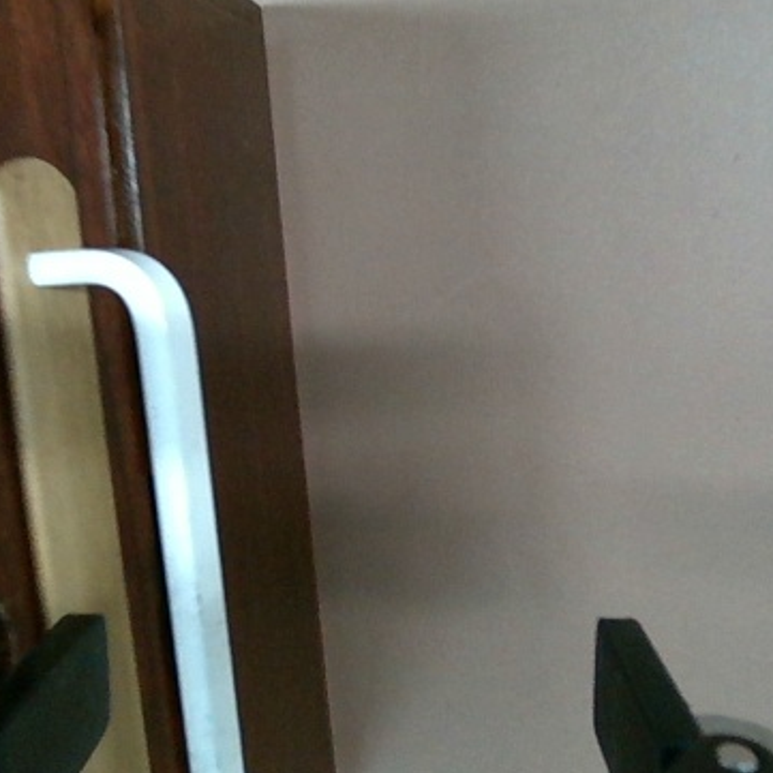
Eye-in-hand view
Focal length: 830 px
Input: What is the depth gap between the gripper fingertips and the handle, along the approach direction only? Report lengths in mm. Roughly is fine.
Output: 18 millimeters
Input: Please report the left/right offset of the handle from the gripper. Report lengths in mm. Roughly is fine.
Output: left: 44 millimeters
